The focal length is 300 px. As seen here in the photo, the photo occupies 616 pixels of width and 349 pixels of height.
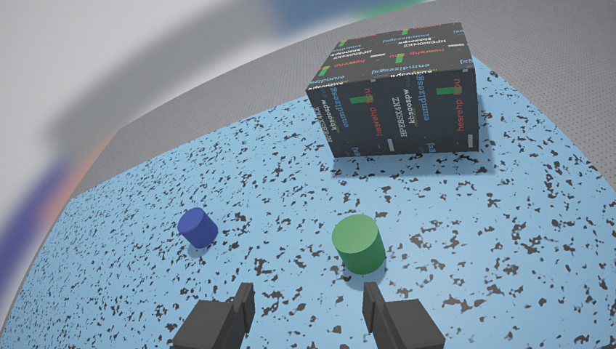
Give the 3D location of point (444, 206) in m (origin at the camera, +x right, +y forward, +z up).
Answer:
(0.122, 0.247, -0.028)

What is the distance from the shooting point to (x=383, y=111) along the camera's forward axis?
28.5 centimetres

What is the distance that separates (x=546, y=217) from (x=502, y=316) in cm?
9.6

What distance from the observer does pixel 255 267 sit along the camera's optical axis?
278 mm

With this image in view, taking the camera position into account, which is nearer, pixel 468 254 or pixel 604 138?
pixel 468 254

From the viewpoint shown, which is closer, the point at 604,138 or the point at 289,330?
the point at 289,330

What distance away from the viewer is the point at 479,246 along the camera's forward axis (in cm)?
20.5

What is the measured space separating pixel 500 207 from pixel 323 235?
6.50 inches

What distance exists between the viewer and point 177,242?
352 millimetres

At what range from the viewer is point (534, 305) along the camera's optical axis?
0.498ft

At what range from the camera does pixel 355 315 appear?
207mm

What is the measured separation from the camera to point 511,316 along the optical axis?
15.6 cm

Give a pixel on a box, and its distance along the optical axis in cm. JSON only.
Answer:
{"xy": [399, 94], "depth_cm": 26.4}

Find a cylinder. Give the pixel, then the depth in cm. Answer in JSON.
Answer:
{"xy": [359, 243], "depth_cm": 21.4}

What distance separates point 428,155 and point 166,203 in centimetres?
38.1

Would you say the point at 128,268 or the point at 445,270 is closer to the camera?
the point at 445,270

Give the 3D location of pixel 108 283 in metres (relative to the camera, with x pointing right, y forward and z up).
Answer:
(-0.287, 0.343, -0.156)

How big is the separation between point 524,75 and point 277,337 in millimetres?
2399

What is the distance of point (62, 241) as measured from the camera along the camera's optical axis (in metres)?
0.515
